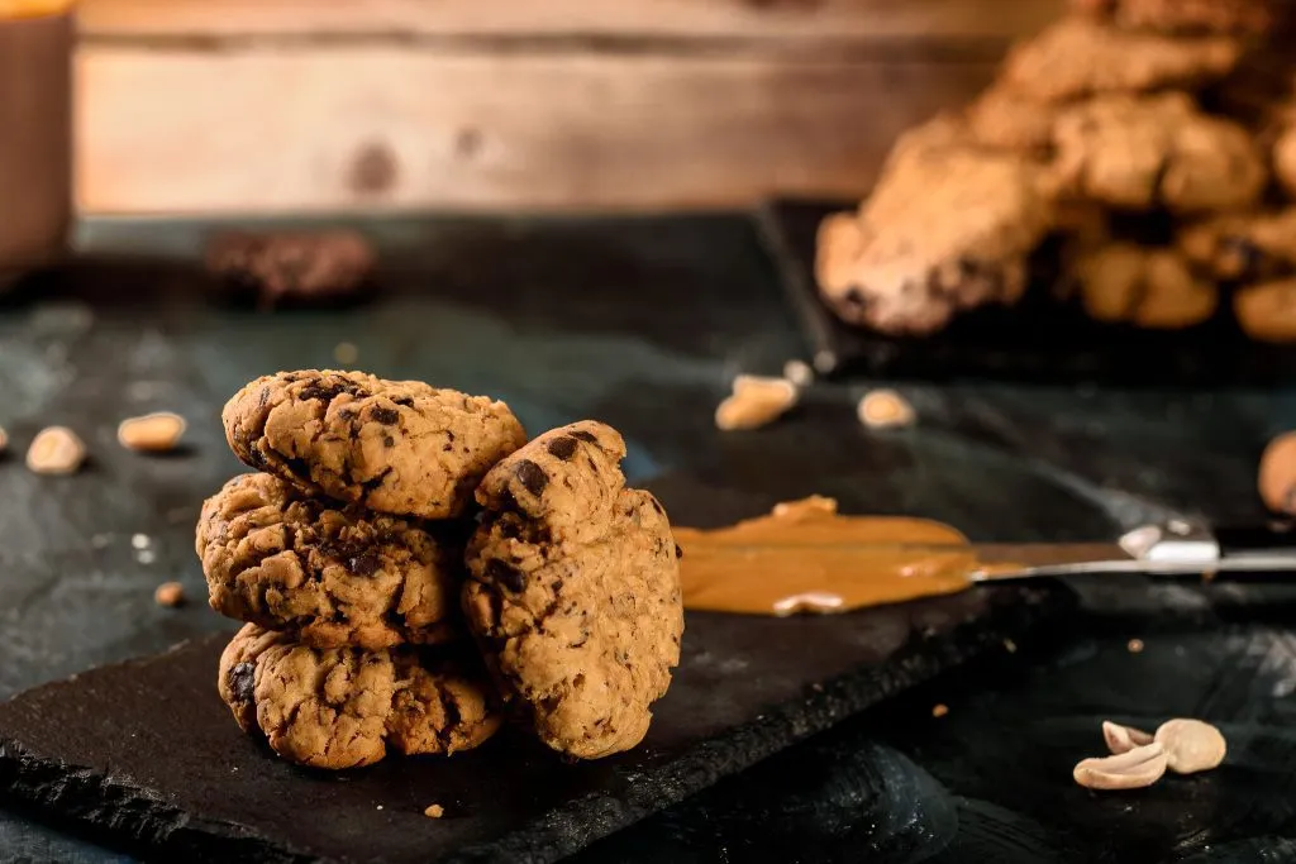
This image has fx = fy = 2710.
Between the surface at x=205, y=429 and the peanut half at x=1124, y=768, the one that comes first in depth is the peanut half at x=1124, y=768.
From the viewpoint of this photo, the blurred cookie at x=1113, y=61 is 693 mm away.
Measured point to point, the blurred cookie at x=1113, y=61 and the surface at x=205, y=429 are 249 mm apart.
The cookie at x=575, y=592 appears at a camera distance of 467 mm.
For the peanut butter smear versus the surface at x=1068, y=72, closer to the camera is the peanut butter smear.
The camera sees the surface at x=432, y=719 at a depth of 473 mm.
